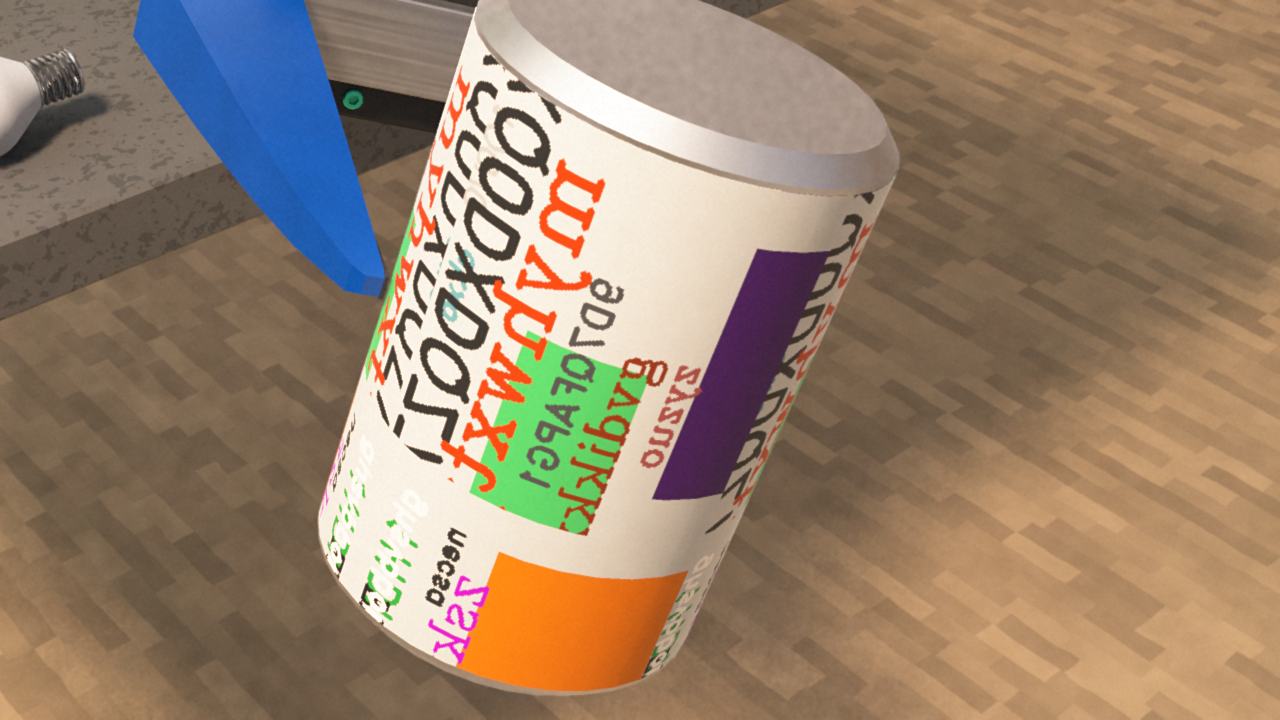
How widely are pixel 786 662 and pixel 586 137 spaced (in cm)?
129.9

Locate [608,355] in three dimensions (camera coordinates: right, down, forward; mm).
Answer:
(-5, -1, 263)

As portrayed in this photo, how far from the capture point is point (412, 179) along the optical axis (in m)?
2.16

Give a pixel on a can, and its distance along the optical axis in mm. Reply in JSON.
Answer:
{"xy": [595, 334], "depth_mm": 262}

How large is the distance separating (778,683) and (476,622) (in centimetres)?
123.1

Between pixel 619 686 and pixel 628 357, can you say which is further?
pixel 619 686

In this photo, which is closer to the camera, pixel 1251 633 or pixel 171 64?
pixel 171 64

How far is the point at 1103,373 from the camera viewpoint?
1.84 meters

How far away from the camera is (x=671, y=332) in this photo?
262mm

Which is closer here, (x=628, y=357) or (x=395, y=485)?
(x=628, y=357)

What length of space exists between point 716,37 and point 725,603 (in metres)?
1.30

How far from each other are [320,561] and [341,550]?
4.386 feet

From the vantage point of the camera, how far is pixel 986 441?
175.2cm

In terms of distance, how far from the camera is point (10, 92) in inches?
22.64

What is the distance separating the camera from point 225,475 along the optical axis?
170.4cm

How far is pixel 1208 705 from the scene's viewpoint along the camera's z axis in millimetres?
1468

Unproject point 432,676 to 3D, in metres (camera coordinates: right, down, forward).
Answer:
(-0.182, 0.277, 1.491)

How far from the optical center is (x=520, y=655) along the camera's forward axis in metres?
0.29
